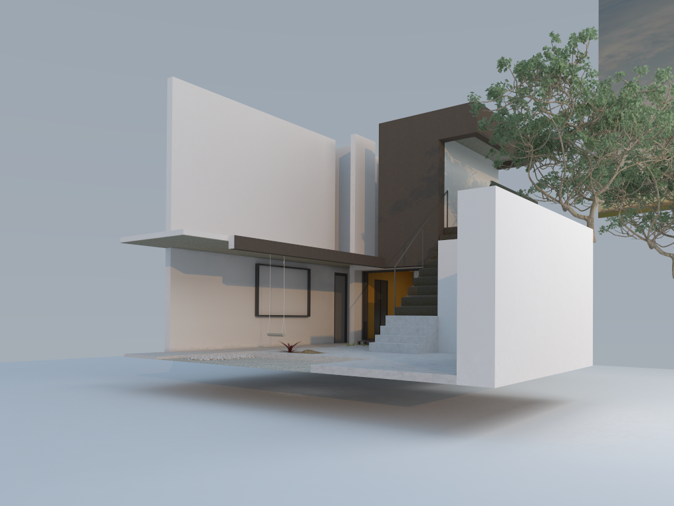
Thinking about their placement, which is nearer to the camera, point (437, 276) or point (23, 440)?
point (23, 440)

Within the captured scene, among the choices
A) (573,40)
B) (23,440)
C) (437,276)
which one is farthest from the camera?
(437,276)

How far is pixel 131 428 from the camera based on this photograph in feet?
24.1

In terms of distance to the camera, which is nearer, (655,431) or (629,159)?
(655,431)

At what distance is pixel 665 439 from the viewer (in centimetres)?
689

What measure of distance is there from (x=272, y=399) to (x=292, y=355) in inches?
42.2

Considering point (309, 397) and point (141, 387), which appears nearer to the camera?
point (309, 397)

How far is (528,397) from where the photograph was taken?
10.6 m

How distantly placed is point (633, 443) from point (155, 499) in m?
5.35

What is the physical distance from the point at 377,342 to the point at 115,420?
213 inches

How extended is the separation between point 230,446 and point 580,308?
6.16 meters

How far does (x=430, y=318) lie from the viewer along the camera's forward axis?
11.6 m

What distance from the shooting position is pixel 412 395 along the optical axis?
423 inches

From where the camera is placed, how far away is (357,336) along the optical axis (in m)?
16.1

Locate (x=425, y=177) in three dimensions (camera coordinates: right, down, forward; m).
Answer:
(2.17, -1.84, 14.68)

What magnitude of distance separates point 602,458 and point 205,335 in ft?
29.7

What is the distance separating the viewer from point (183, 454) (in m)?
5.98

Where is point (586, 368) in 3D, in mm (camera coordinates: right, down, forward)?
(7332, 3367, 16977)

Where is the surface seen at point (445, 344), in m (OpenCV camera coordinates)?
(2.15, 1.82, 11.55)

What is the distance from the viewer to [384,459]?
5.84m

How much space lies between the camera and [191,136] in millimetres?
13068

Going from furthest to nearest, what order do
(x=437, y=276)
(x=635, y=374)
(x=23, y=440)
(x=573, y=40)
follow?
(x=635, y=374), (x=437, y=276), (x=573, y=40), (x=23, y=440)

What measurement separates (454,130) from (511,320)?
8.08 meters
